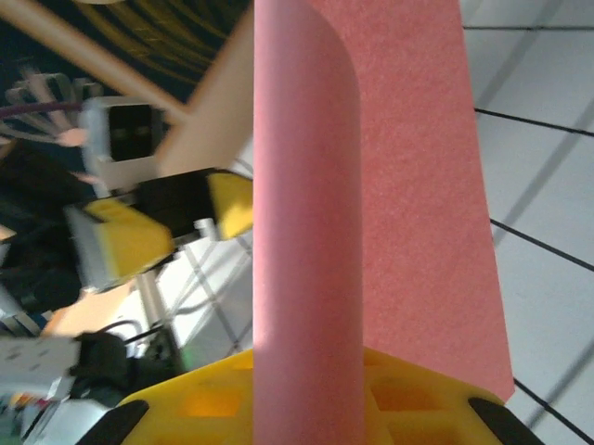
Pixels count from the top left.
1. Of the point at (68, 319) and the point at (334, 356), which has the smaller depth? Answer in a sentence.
Between the point at (68, 319) and the point at (334, 356), the one more in the foreground is the point at (334, 356).
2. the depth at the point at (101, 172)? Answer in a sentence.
The range from the camera to the point at (101, 172) is 10.4 in.
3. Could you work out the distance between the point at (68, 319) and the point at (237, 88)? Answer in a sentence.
The distance of the point at (68, 319) from the point at (237, 88) is about 24.0 in.
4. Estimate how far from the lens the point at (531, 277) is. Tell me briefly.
The point at (531, 277) is at a depth of 11.4 in.
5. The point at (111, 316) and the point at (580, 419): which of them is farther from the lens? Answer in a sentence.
Between the point at (580, 419) and the point at (111, 316), the one that lies farther from the camera is the point at (111, 316).
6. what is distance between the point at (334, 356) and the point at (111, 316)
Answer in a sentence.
A straight line from the point at (334, 356) to the point at (111, 316) would be 35.8 in long.
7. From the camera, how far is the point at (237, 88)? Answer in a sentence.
Seen from the camera, the point at (237, 88) lies at a depth of 29.1 in.
